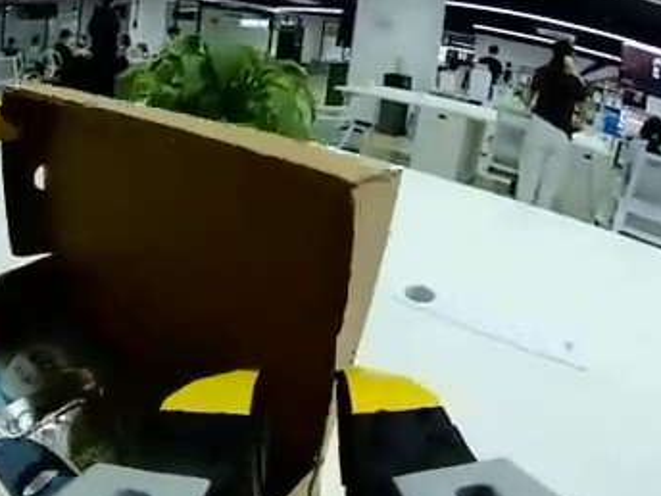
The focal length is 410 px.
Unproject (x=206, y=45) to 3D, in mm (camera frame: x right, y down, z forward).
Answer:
(-204, -333, 588)

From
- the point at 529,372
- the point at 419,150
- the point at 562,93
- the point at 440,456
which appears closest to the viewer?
the point at 440,456

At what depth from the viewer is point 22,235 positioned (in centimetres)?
28.2

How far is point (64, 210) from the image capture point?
0.863 feet

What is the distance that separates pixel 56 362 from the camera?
263 millimetres

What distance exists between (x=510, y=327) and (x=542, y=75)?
246.9cm

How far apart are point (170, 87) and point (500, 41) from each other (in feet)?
19.193

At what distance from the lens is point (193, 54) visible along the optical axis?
1.896 ft

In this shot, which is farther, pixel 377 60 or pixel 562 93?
pixel 377 60

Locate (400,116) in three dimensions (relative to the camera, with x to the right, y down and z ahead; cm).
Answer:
(87.8, -159.3, 473.4)

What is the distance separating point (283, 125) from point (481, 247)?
1.333ft

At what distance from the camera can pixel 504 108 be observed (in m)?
2.706

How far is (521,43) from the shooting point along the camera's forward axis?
16.021ft

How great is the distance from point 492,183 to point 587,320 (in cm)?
273.1

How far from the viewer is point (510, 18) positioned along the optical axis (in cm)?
479.2

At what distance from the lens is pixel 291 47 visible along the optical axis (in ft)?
17.388

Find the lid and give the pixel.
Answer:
(183, 239)

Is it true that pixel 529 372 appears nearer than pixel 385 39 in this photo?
Yes
